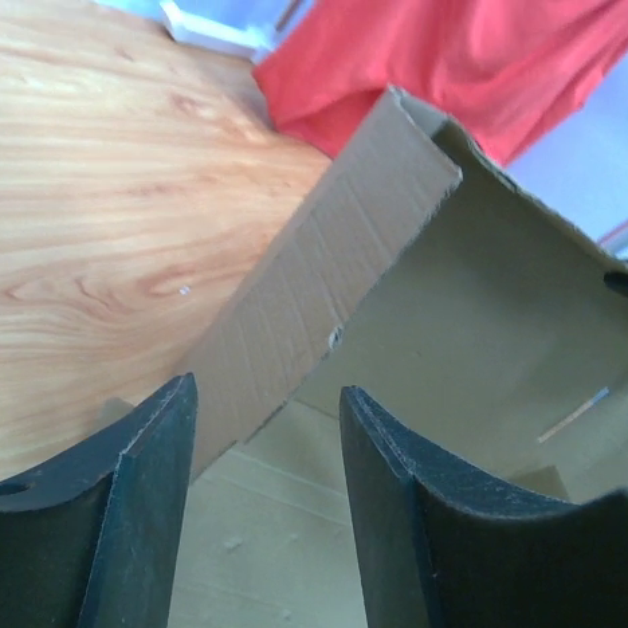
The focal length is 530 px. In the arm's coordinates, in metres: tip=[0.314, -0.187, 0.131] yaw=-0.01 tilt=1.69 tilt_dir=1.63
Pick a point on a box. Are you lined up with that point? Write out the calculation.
Box: at (419, 282)
Going straight down, the gripper lands at: (107, 549)
Gap right in the picture ~ 0.106 m
Gap up in the picture ~ 0.139 m
Picture right, in the arm's axes = (cos(yaw), sin(yaw)) = (cos(-0.01), sin(-0.01)) = (1.000, -0.010)
Picture up, in the arm's axes = (-sin(yaw), cos(yaw)) = (0.010, 1.000)
Move = gap right * picture right + gap up * picture up = 0.106 * (1.000, -0.010) + 0.139 * (0.010, 1.000) = (0.107, 0.138) m
Goal = tip + move = (0.314, -0.187) + (0.107, 0.138) = (0.421, -0.049) m
Distance to move = sqrt(0.107**2 + 0.138**2) = 0.175 m
Lined up (within 0.02 m)? 0.175 >= 0.02, so no
